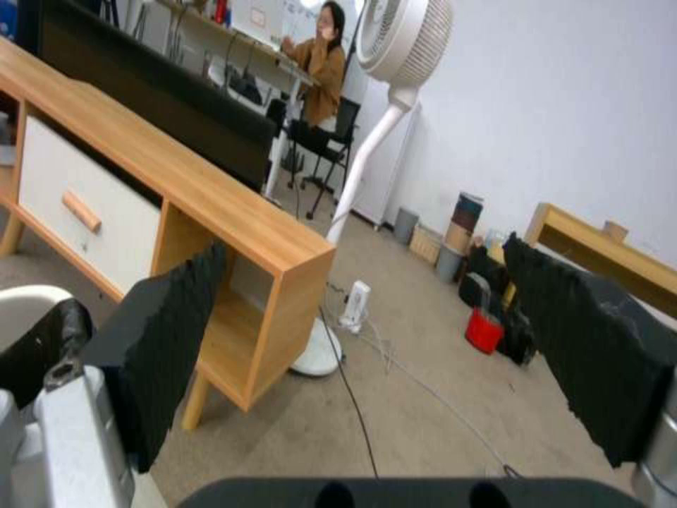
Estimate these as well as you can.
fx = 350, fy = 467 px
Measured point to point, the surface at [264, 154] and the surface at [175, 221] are 1 foot apart.
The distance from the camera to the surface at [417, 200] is 12 feet.
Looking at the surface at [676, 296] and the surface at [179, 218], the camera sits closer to the surface at [179, 218].
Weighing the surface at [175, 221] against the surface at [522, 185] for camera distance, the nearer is the surface at [175, 221].
